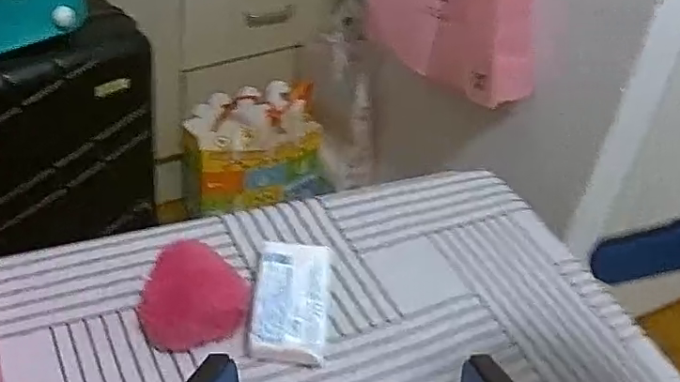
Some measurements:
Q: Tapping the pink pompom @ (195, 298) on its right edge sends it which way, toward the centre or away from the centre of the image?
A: away from the centre
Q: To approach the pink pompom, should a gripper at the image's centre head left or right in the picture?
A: left
